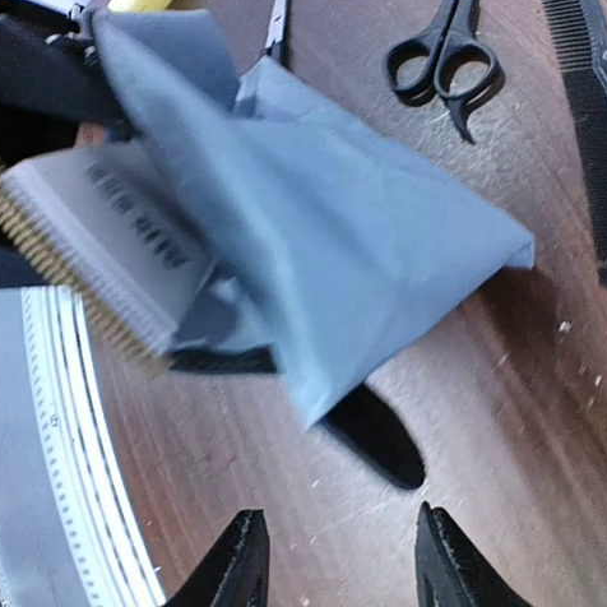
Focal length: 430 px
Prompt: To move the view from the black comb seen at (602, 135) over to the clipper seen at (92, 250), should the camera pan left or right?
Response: Left

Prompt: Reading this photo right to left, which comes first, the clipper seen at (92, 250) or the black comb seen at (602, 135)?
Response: The black comb

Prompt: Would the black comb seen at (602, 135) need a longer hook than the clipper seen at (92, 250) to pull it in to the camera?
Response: Yes

